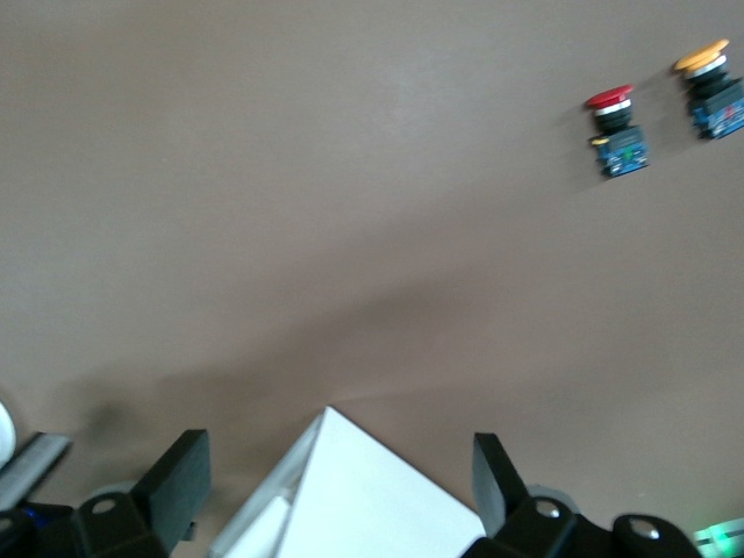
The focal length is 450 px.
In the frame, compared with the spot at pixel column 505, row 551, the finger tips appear higher.
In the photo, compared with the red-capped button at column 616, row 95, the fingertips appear lower.
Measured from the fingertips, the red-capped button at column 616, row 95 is 41.0 cm away.
